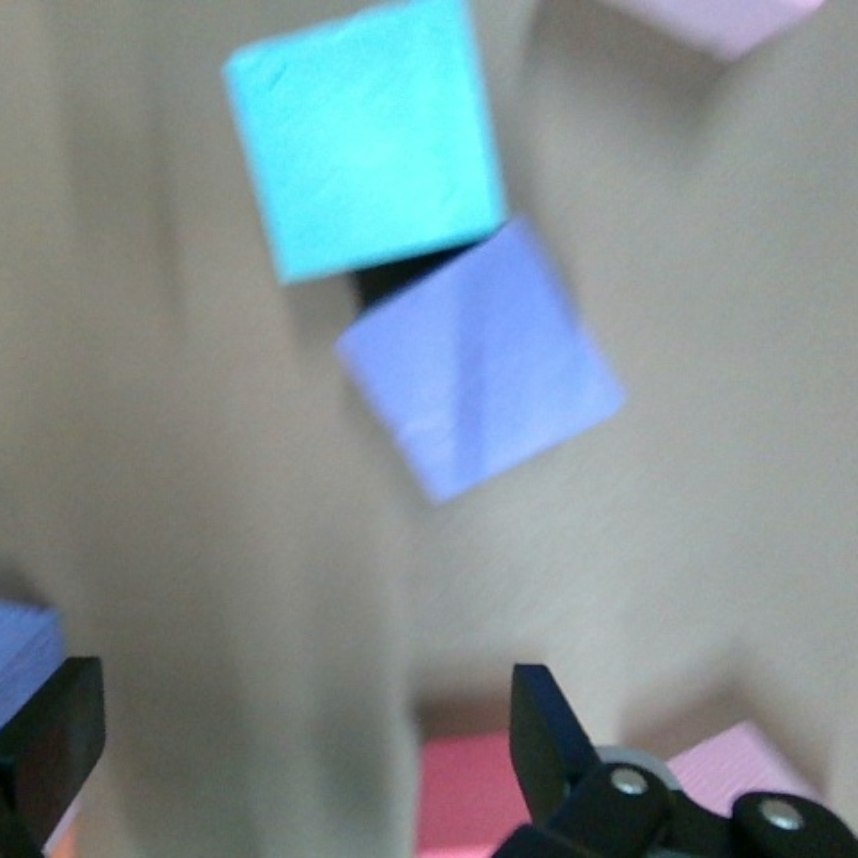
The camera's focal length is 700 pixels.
- Which answer, right or left, is the true side of the gripper where the purple block at (479,367) sits in the camera view?
- Right
- For a person facing the camera, which one is on their right, the purple block at (479,367) or the pale pink block at (726,27)?
- The purple block
